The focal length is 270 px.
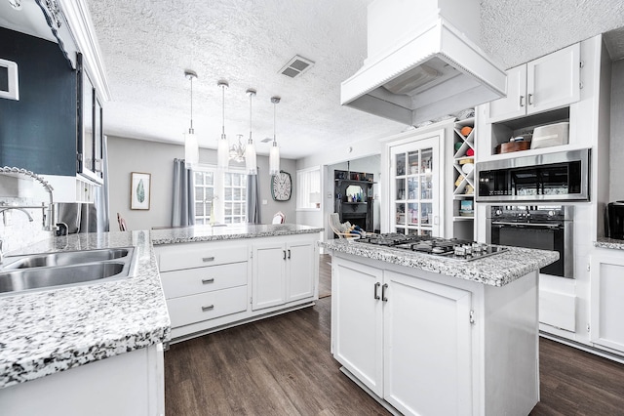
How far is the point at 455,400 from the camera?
1.16 m

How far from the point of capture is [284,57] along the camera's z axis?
7.74 ft

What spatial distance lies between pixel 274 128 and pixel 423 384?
383 cm

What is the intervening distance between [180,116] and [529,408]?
4587 millimetres

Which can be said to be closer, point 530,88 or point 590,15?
point 590,15

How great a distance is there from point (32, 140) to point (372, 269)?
1.84 m

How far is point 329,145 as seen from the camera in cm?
571

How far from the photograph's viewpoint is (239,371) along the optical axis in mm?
1875

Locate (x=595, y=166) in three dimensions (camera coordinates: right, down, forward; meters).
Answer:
(2.19, -0.32, 2.08)

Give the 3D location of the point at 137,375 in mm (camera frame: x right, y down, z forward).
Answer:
(-385, 370, 594)

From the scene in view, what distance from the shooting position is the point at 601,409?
4.99 ft

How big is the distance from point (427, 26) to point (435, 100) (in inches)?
28.1

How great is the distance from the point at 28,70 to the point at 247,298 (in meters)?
2.14

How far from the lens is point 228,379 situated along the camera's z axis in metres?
1.79

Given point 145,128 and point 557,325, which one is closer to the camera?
point 557,325

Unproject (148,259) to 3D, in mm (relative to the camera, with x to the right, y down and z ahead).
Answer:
(-816, 256, 1343)

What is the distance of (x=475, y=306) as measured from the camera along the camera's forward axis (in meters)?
1.10

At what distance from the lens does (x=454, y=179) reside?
3359 millimetres

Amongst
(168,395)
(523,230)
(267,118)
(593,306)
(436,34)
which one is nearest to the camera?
(436,34)

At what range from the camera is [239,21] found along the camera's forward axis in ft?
6.24

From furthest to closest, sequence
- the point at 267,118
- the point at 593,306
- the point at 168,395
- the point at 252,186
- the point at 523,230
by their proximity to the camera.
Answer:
1. the point at 252,186
2. the point at 267,118
3. the point at 523,230
4. the point at 593,306
5. the point at 168,395

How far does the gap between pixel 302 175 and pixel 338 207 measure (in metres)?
1.29

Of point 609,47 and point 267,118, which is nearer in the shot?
point 609,47
